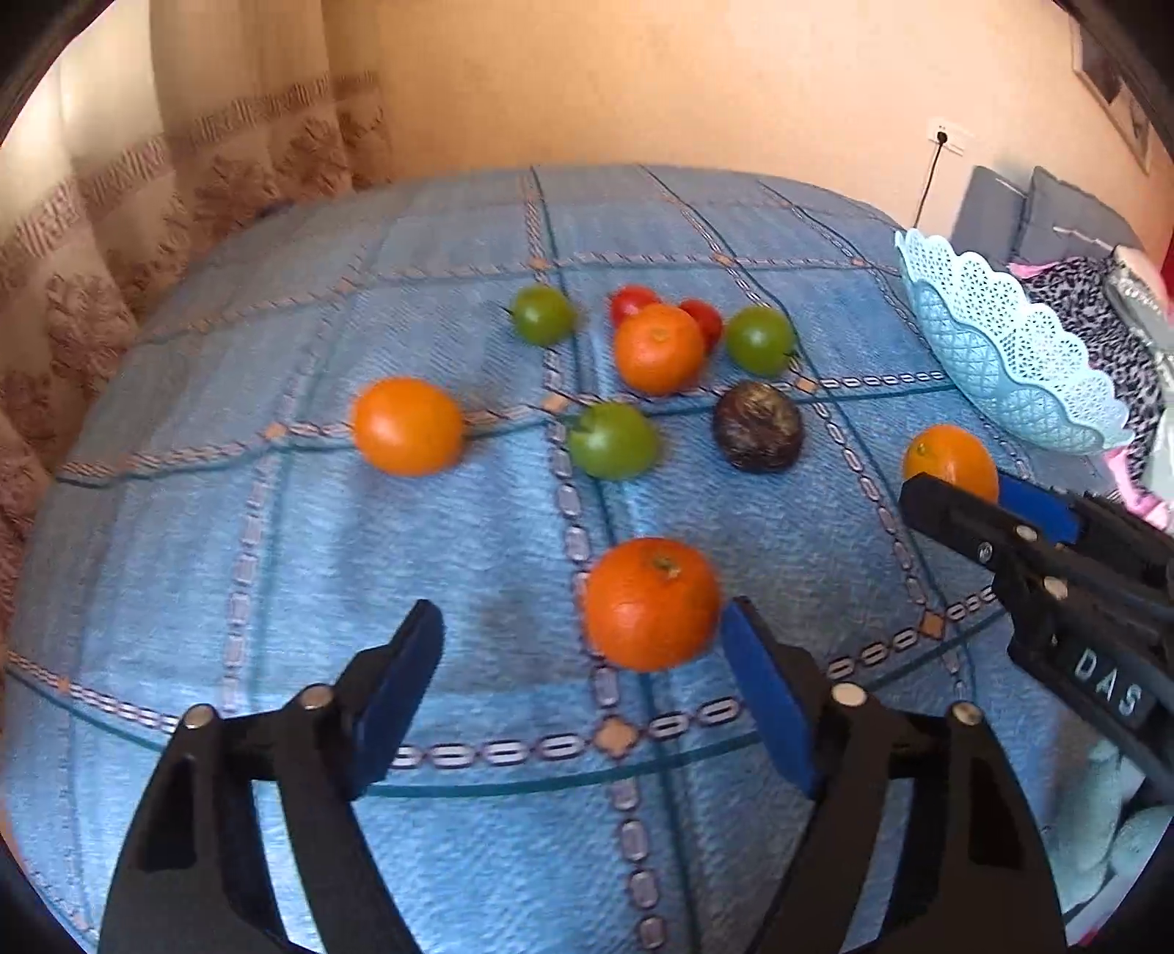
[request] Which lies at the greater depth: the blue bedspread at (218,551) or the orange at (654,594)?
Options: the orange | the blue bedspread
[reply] the blue bedspread
